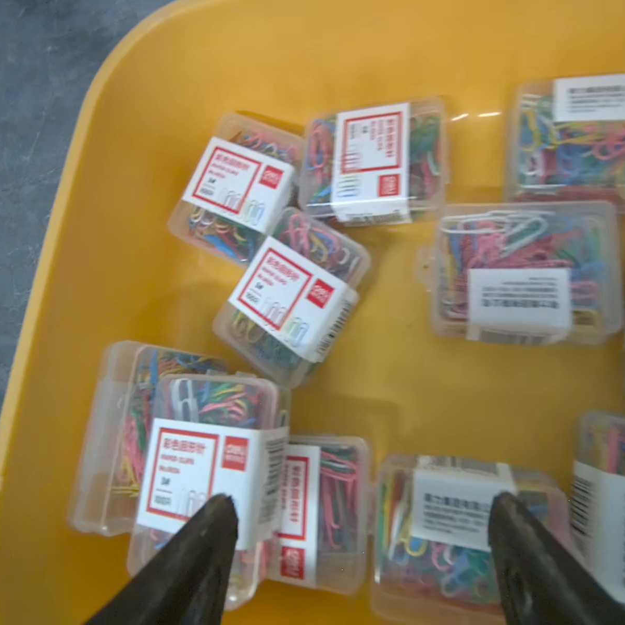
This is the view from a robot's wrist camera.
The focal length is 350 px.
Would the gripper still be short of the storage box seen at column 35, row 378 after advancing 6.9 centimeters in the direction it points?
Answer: No
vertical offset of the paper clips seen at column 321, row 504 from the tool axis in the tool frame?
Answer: Down by 3.7 centimeters
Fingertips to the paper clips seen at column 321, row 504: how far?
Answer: 5.0 centimeters
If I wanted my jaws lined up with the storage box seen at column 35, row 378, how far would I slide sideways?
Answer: Left by 12.4 centimeters
